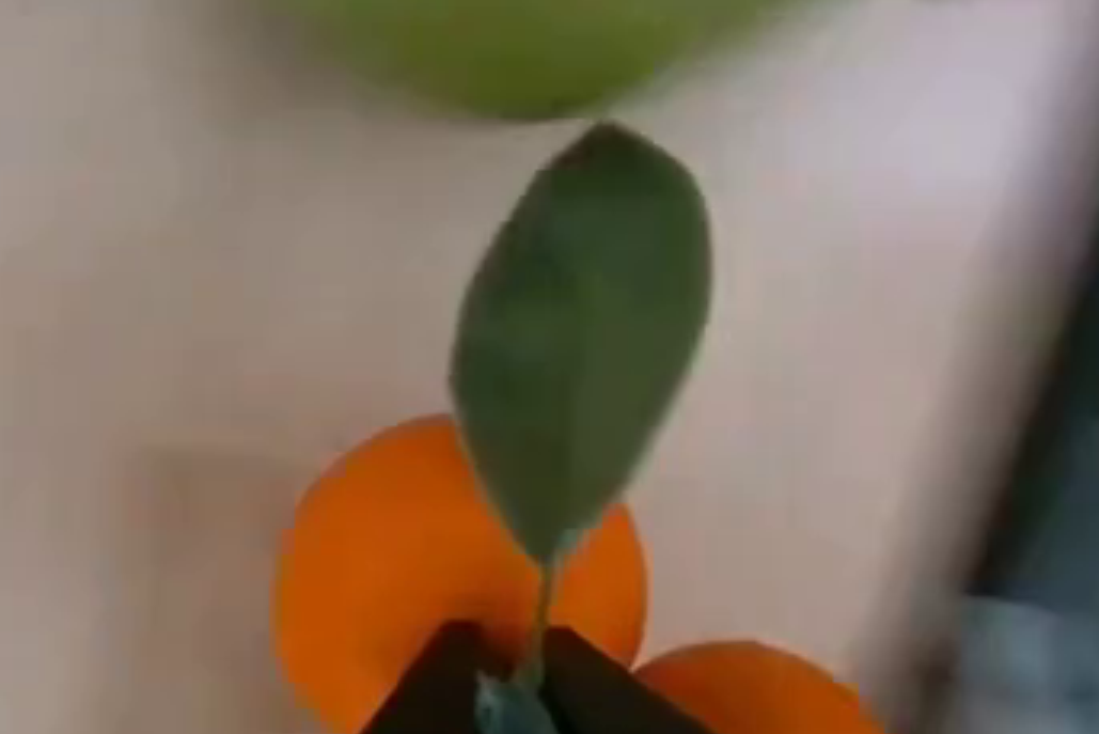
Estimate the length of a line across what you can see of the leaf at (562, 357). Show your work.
Real size ≈ 3.9 cm
Endpoints: (490, 494), (669, 157)
Size in the image = √((669 − 490)² + (494 − 157)²) = 382 px
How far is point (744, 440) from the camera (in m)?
0.163
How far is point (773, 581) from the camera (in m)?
0.173
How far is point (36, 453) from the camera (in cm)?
12.5
